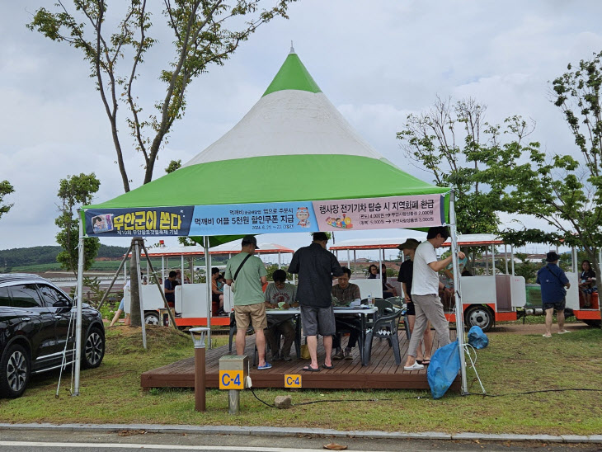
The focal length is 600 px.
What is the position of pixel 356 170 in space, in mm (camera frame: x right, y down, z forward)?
(794, -794, 8484)

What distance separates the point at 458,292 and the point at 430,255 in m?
0.58

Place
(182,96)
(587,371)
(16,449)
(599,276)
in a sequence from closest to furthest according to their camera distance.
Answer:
1. (16,449)
2. (587,371)
3. (599,276)
4. (182,96)

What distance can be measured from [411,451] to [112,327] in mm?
10979

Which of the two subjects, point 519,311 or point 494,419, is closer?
point 494,419

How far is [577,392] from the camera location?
7.05 m

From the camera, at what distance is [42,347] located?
8555 millimetres

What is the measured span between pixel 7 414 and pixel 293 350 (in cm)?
447

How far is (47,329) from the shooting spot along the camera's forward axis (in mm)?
8734

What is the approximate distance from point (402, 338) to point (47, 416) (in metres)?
6.47

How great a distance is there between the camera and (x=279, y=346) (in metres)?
8.90

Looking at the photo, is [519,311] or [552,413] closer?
[552,413]

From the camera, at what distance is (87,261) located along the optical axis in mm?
27422

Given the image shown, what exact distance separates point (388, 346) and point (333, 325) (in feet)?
9.06

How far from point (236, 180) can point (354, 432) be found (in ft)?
13.3

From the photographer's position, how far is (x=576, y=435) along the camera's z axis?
17.5ft

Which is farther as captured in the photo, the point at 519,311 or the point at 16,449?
the point at 519,311

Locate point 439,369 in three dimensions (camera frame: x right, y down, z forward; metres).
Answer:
(1.59, 1.65, 6.86)

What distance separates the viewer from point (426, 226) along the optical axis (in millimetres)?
7102

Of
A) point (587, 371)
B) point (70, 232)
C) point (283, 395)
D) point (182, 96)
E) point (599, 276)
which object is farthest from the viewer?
point (70, 232)

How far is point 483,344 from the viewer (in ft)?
24.4

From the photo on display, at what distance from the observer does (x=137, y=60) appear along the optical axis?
611 inches

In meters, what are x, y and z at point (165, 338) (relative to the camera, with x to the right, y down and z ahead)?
(-3.01, 2.50, 13.20)
